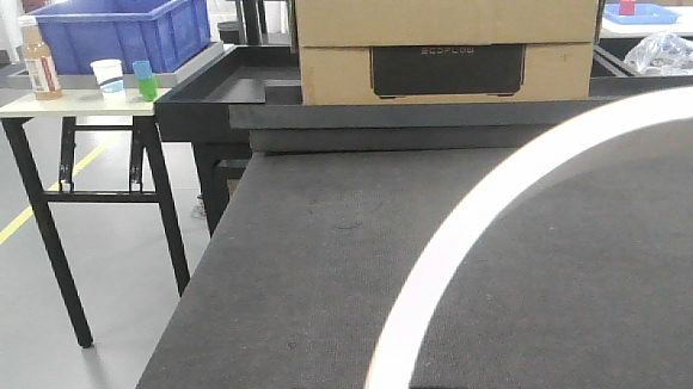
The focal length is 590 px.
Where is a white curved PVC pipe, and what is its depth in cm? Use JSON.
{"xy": [670, 122], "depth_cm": 11.6}
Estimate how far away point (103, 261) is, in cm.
236.6
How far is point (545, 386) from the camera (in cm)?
49.8
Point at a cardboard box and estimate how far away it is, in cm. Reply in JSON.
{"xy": [367, 50], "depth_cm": 94.9}
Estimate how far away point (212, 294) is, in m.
0.650
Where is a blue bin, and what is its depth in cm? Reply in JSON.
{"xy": [163, 32], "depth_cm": 159.4}
